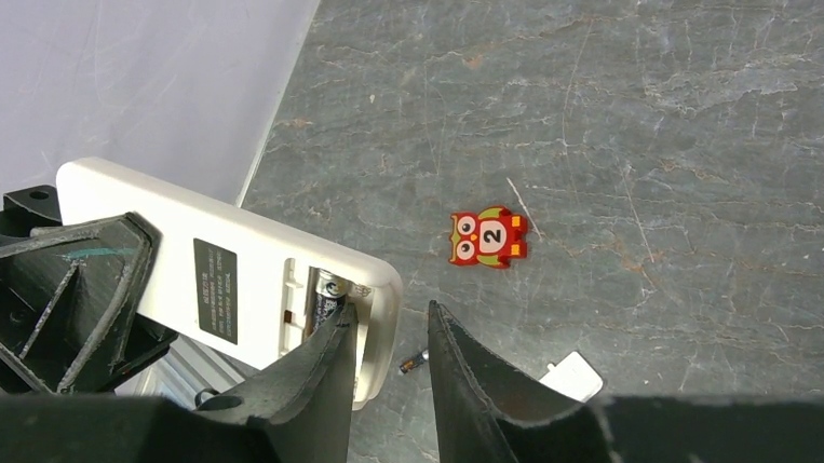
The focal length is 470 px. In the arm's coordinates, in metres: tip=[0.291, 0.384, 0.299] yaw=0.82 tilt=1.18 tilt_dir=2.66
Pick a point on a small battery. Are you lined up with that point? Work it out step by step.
Small battery: pixel (332, 286)
Where the gripper would land if it went straight down: (390, 313)
Gap right in the image ~ -0.011 m
Gap up in the image ~ 0.007 m
Image right, in the arm's axes = (cos(yaw), sin(yaw)) = (cos(0.82), sin(0.82)) = (0.682, 0.731)
Image up, in the arm's axes = (-sin(yaw), cos(yaw)) = (-0.731, 0.682)
Move = gap right * image right + gap up * image up = -0.011 * (0.682, 0.731) + 0.007 * (-0.731, 0.682) = (-0.013, -0.003) m
New position = tip + move = (0.291, 0.384) + (-0.013, -0.003) = (0.278, 0.381) m
Length of the move = sqrt((-0.013)**2 + (-0.003)**2) = 0.013 m
Lined up (within 0.02 m)? 0.013 < 0.02, so yes
